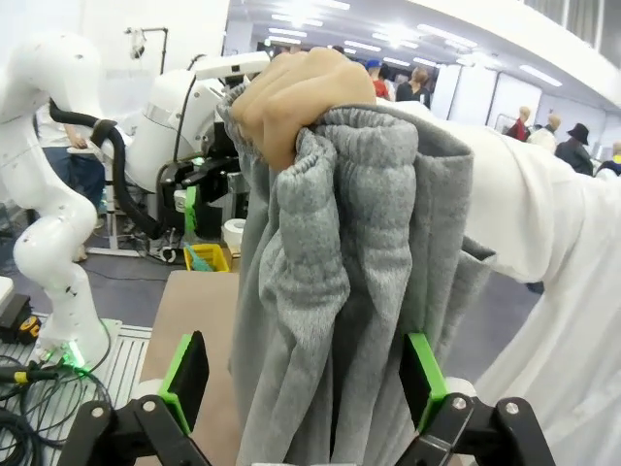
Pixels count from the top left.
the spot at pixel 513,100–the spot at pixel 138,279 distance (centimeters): 539
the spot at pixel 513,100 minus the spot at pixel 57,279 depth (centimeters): 385
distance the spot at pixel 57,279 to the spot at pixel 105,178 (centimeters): 216
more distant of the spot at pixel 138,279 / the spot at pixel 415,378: spot at pixel 138,279
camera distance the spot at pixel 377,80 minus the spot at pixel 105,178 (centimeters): 131
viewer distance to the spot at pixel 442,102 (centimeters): 573
